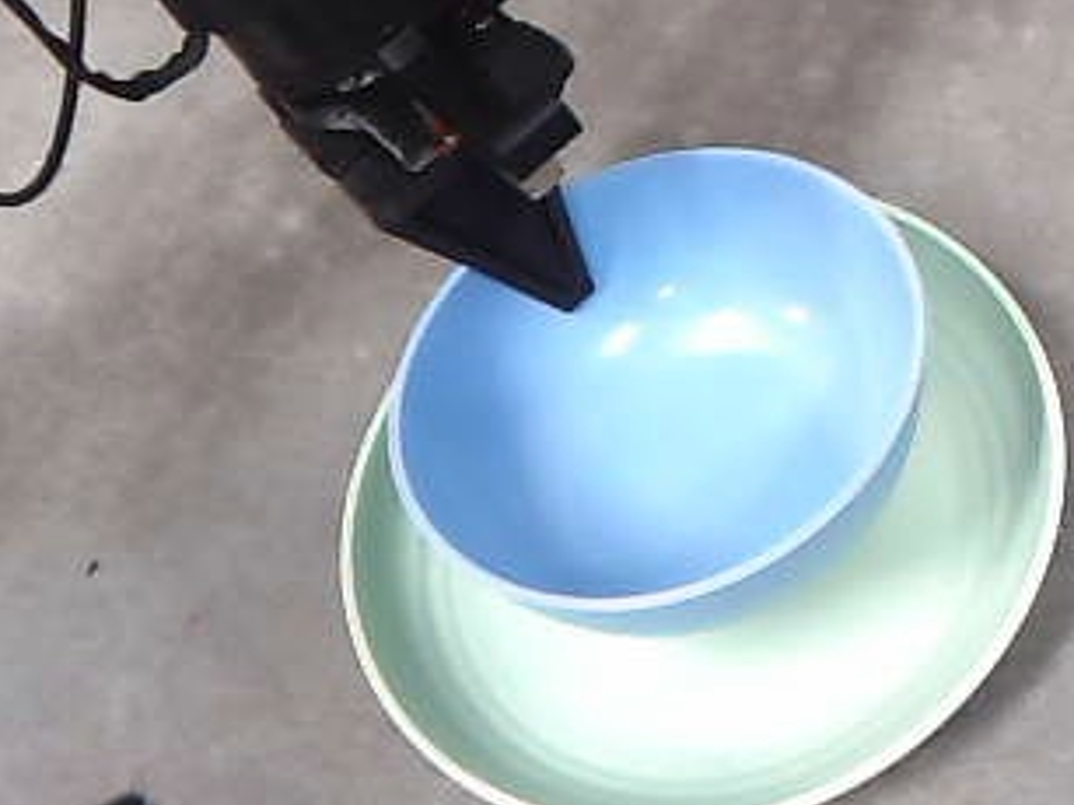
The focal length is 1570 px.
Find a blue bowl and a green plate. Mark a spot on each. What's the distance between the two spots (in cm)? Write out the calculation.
Blue bowl: pixel (648, 453), depth ~ 43.1 cm
Green plate: pixel (739, 722), depth ~ 41.1 cm
Difference across the image ~ 7.5 cm
Depth difference = 43.1 - 41.1 = 2.0 cm
Distance = sqrt(difference across the image**2 + depth difference**2) = sqrt(7.5**2 + 2.0**2) = 7.8 cm
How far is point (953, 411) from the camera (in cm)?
44.1
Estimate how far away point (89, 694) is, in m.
0.462
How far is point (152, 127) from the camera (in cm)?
57.9
